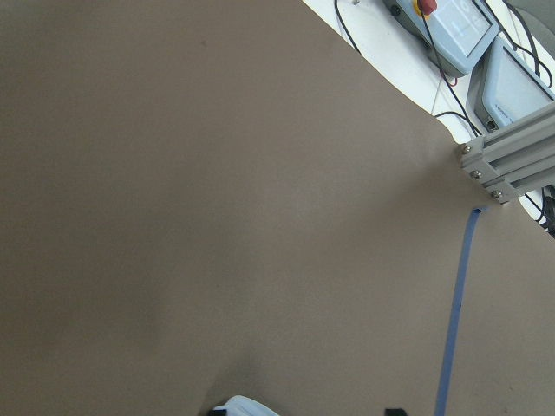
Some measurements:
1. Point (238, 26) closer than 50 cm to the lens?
Yes
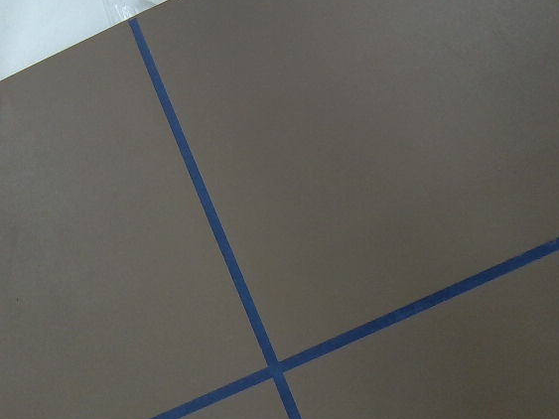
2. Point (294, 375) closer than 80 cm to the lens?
Yes
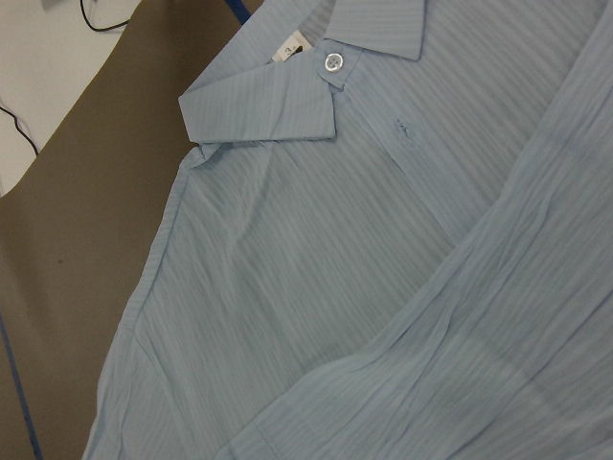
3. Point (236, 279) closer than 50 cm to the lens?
Yes
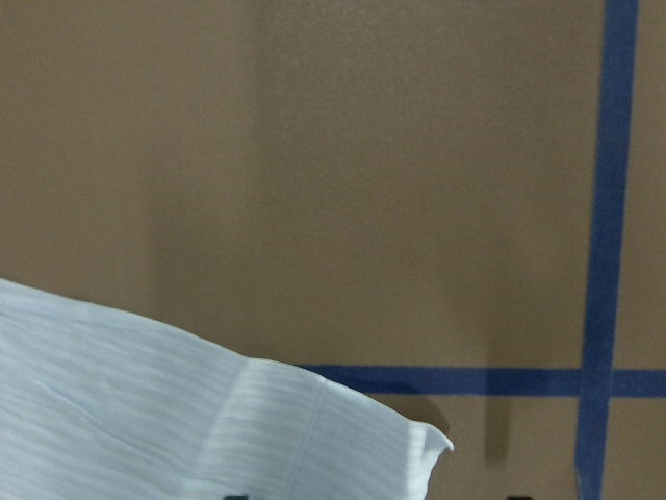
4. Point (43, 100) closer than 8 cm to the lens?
No
